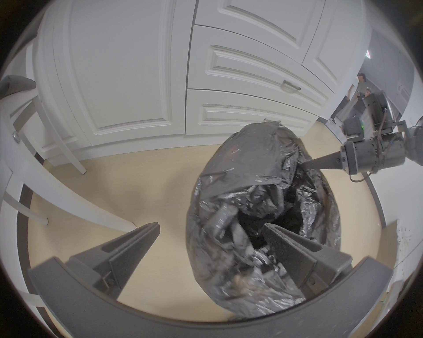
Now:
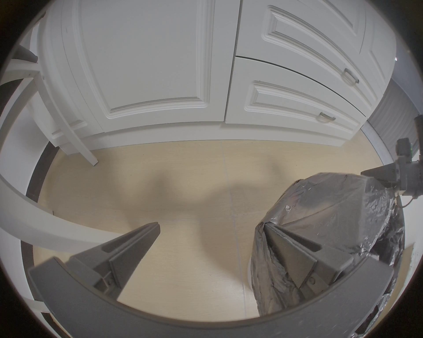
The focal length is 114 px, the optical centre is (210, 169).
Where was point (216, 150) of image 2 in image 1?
[181, 156]
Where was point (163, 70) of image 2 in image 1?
[137, 101]
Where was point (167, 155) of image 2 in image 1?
[144, 162]
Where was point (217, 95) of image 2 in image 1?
[177, 116]
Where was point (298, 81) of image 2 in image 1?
[239, 98]
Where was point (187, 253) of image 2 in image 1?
[162, 231]
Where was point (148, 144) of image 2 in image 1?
[127, 154]
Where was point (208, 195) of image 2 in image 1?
[175, 188]
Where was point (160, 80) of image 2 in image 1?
[136, 108]
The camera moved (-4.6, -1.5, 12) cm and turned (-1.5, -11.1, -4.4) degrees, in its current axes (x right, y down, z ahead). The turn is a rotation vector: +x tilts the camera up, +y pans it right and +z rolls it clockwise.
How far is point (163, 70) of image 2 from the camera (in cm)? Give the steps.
Match in image 1: (137, 101)
Lens distortion: too large to triangulate
Estimated depth ≈ 18.7 cm
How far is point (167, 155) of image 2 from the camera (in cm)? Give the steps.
Match in image 1: (144, 162)
Lens distortion: too large to triangulate
Estimated depth ≈ 35.6 cm
